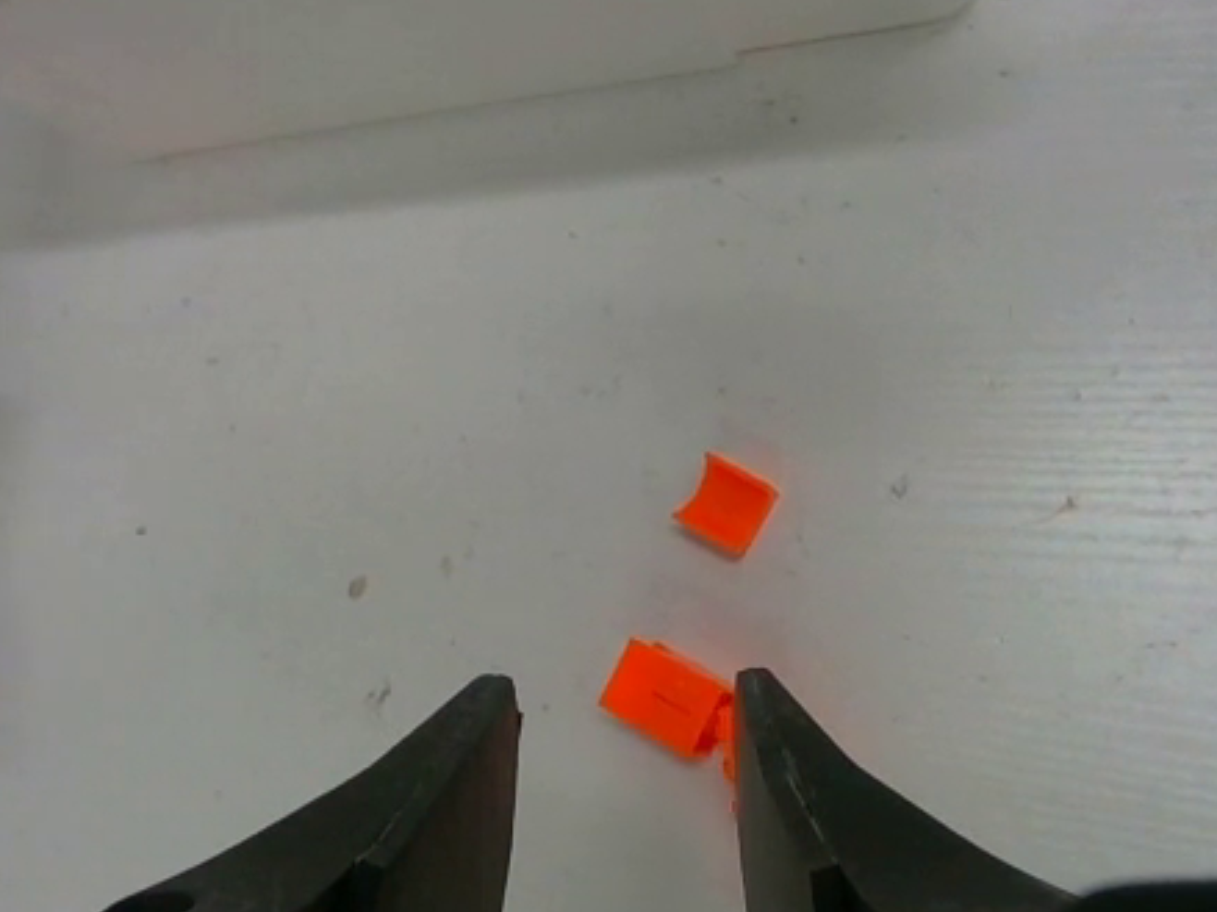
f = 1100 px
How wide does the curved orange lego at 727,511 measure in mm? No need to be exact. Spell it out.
fifteen millimetres

